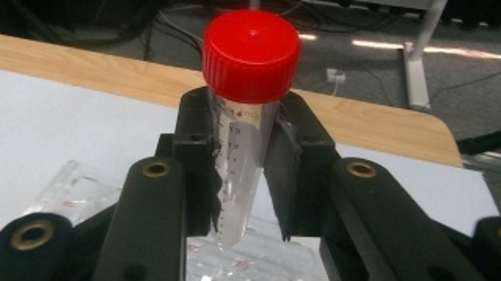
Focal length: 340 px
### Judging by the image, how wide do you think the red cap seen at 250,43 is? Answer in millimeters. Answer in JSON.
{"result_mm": 16}

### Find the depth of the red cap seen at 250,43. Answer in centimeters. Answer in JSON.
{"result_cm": 6.0}

